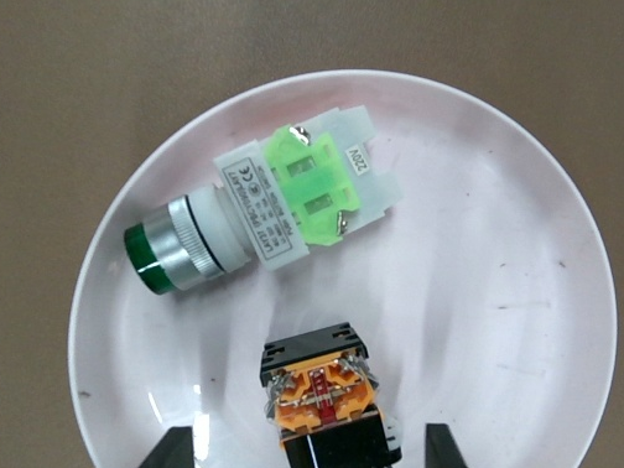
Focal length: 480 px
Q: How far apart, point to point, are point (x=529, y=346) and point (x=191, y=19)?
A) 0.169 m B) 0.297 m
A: A
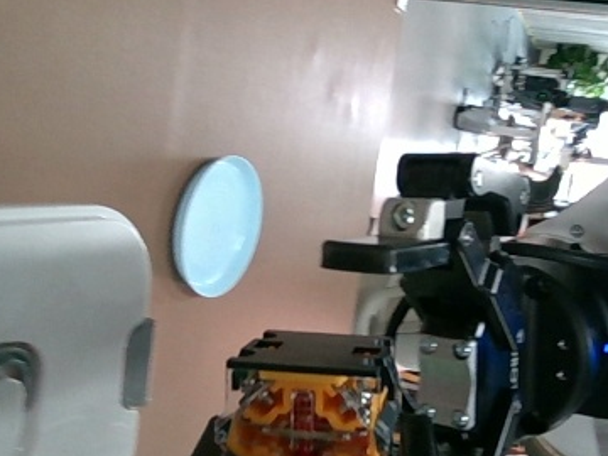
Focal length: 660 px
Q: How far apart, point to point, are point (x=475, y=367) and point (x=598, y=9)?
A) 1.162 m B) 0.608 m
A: A
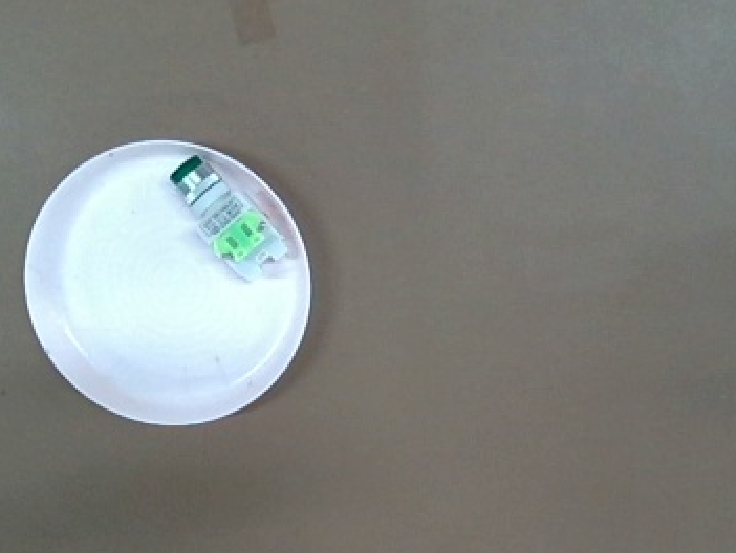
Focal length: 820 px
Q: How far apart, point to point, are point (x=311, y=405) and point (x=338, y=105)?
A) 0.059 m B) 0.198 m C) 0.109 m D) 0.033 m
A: B
